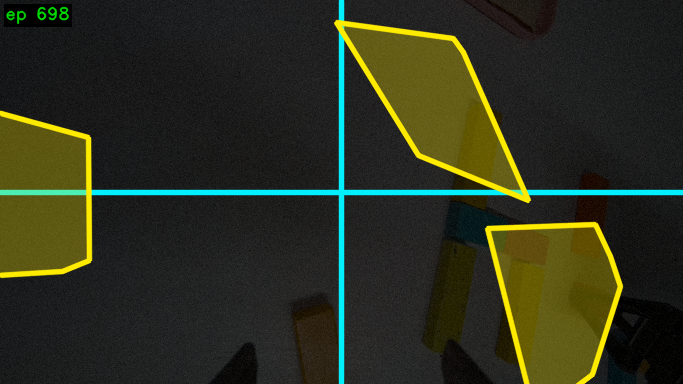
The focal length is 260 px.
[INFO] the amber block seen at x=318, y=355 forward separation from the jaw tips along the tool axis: 5.7 centimeters
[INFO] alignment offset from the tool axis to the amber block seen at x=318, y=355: left by 2.0 centimeters, then down by 8.3 centimeters
